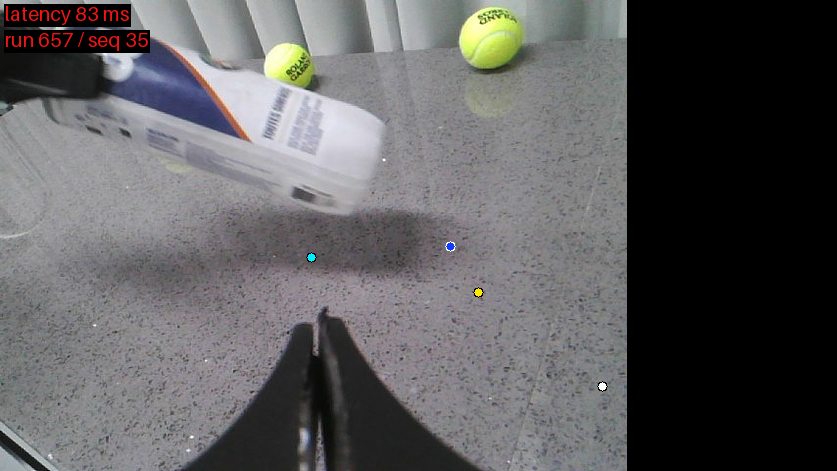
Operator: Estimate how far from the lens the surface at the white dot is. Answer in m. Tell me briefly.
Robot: Its depth is about 0.267 metres.
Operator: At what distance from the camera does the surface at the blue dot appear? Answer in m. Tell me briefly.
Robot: Roughly 0.378 metres from the viewpoint.
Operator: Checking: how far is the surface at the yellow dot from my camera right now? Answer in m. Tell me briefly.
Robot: 0.338 metres, roughly.
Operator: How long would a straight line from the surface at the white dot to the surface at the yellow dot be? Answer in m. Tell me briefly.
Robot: roughly 0.092 metres
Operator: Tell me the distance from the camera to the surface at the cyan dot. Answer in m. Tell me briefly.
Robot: About 0.414 metres.
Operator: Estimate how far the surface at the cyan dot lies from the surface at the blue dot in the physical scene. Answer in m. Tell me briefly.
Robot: About 0.115 metres, straight-line.
